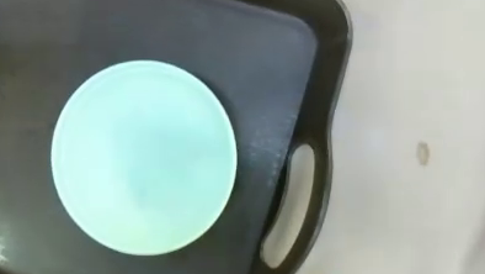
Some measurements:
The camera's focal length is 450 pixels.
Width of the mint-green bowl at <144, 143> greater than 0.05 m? yes
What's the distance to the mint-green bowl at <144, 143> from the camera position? about 28.7 cm
